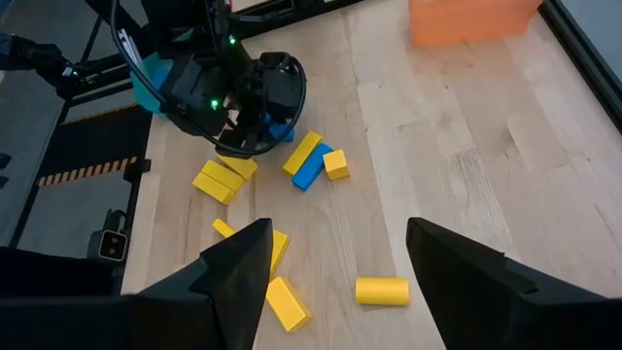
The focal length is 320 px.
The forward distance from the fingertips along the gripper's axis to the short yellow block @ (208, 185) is 37.5 centimetres.
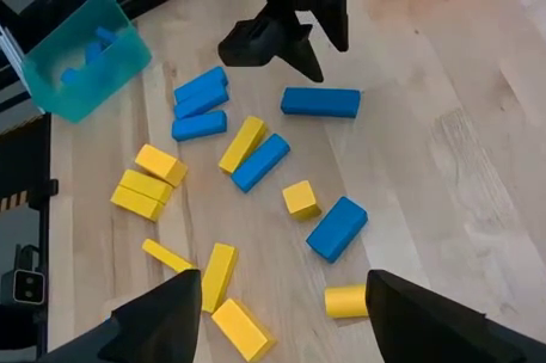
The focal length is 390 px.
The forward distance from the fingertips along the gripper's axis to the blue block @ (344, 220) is 26.0 centimetres.
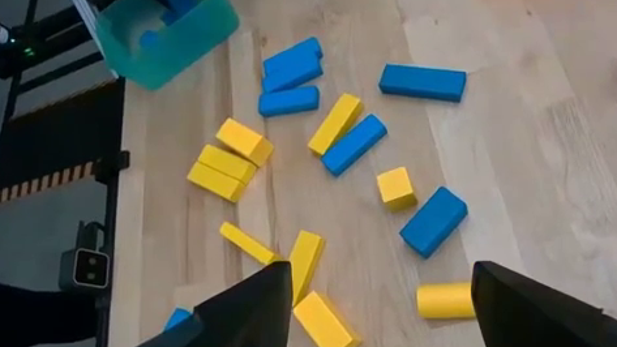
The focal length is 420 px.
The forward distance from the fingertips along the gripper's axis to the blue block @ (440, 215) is 25.9 centimetres.
